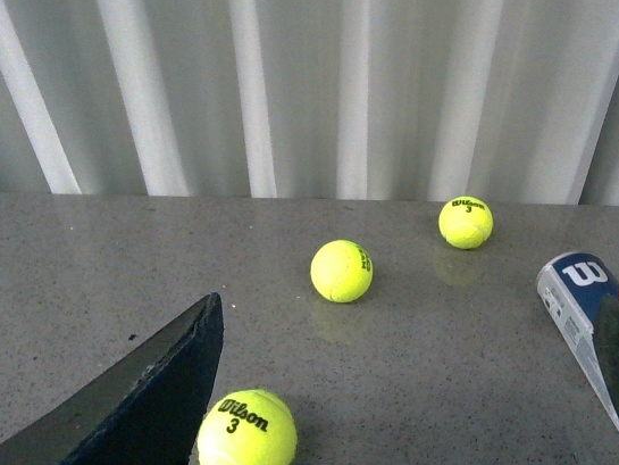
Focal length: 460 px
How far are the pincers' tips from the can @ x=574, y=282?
roughly 38.0cm

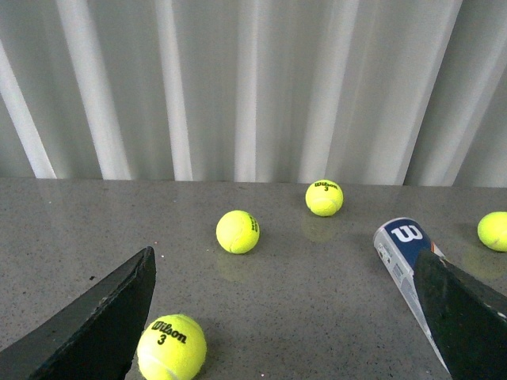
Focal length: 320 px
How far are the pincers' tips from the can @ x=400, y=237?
roughly 37.3cm

